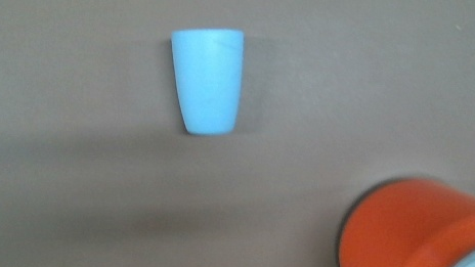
The cup at (207, 52) — how wide is it in reality? Measure in cm. Round it. Say it as you would aloud.
seven centimetres

What is the depth value of the cup at (207, 52)? Measure in cm. Round it. Say it as you would aloud.
thirty-nine centimetres

What is the longest measurement of the cup at (207, 52)? Measure in cm. Round it. Say it as you would aloud.
eleven centimetres

